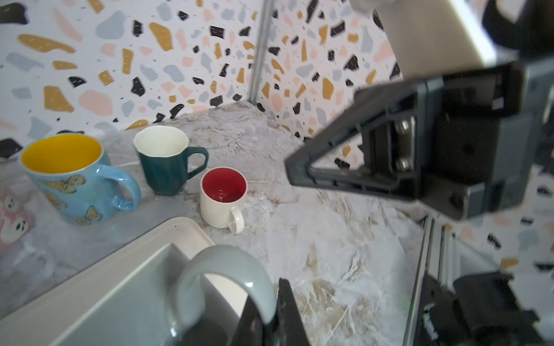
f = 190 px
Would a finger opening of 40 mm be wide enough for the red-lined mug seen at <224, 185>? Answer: No.
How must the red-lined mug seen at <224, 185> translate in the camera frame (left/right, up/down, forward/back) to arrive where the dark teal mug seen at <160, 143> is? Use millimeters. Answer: Left: 112 mm, up: 75 mm, back: 31 mm.
